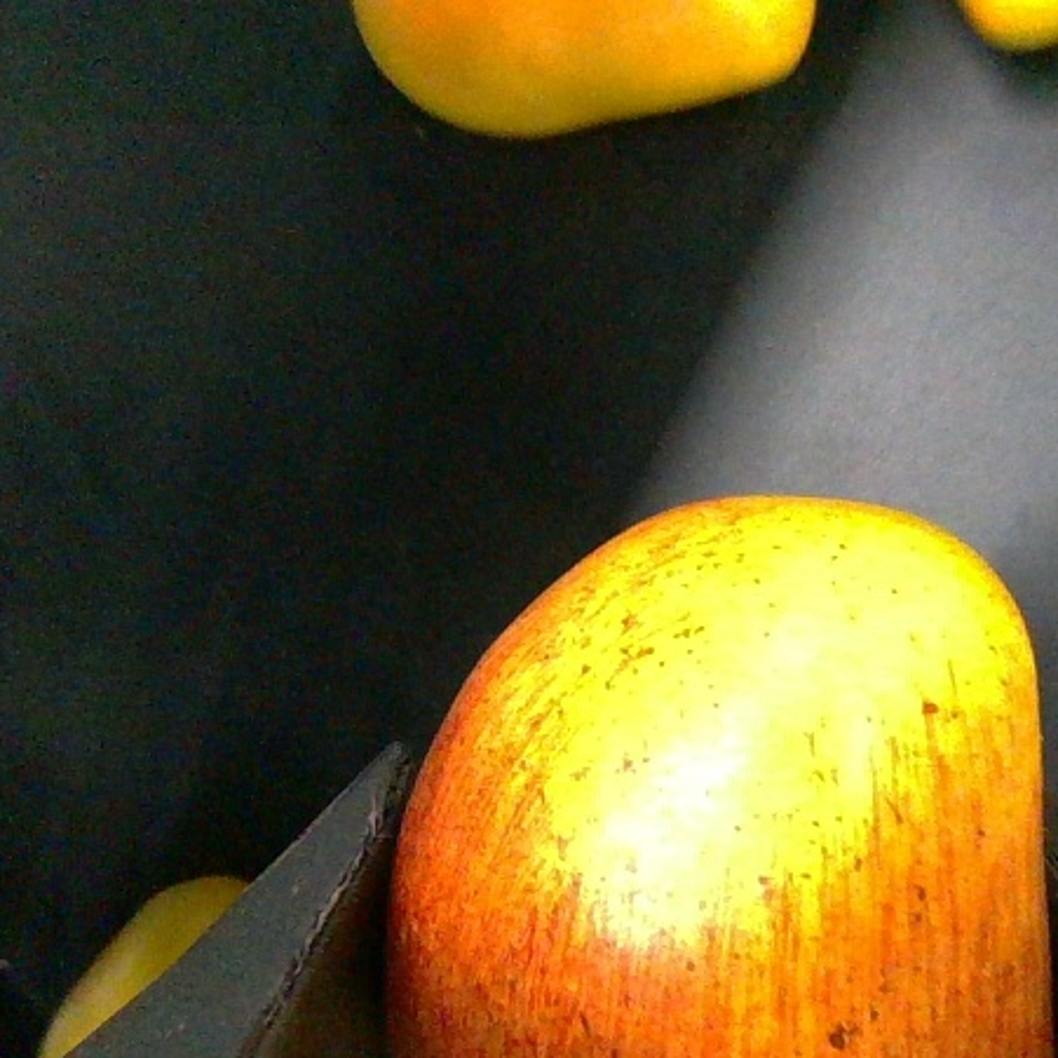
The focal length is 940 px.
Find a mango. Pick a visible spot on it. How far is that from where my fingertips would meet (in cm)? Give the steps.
Where the fingertips would meet: pixel (693, 784), depth ≈ 10.0 cm
Mango: pixel (728, 801), depth ≈ 6.8 cm
Ahead = object depth - fingertip depth = 6.8 - 10.0 = -3.2 cm
Right of the fingertips ≈ 0.0 cm
Down from the fingertips ≈ -0.6 cm
Straight-line distance = sqrt(ahead^2 + right^2 + down^2) = sqrt((-3.2)^2 + 0.0^2 + (-0.6)^2) = 3.3 cm
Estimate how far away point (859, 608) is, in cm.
7.6
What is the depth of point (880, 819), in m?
0.07
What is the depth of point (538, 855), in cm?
7.0
